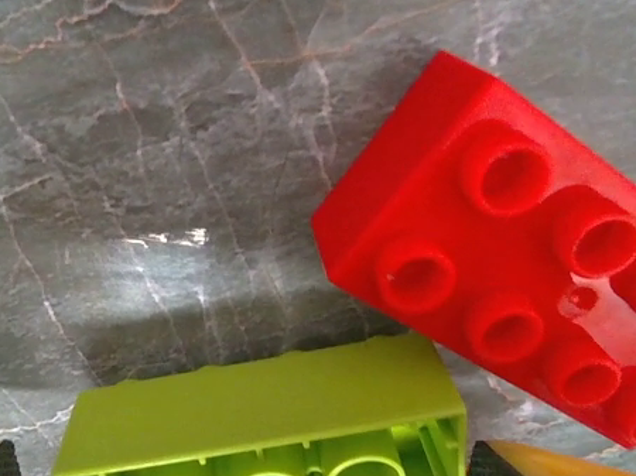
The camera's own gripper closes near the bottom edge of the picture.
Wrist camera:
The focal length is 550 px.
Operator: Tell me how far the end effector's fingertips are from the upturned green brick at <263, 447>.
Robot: 0.013 m
